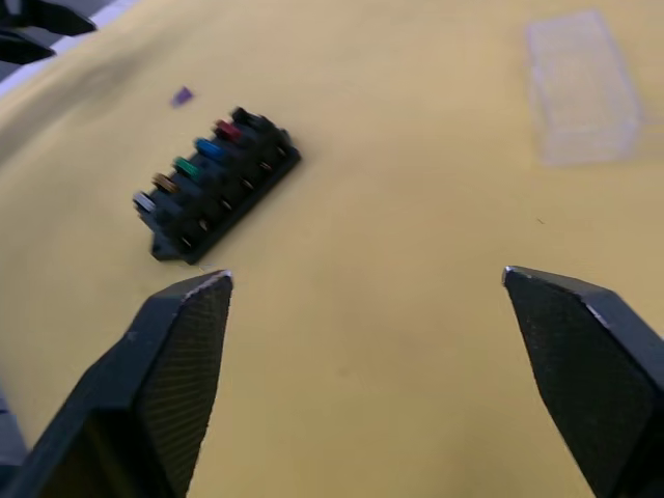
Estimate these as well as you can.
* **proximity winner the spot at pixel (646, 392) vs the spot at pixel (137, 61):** the spot at pixel (646, 392)
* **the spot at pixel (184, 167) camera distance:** 0.22 m
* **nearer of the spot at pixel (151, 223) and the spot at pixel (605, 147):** the spot at pixel (605, 147)
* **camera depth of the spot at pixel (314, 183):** 0.23 m
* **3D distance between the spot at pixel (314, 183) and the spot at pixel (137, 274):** 0.11 m
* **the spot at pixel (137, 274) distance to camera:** 0.23 m
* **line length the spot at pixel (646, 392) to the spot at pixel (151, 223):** 0.21 m
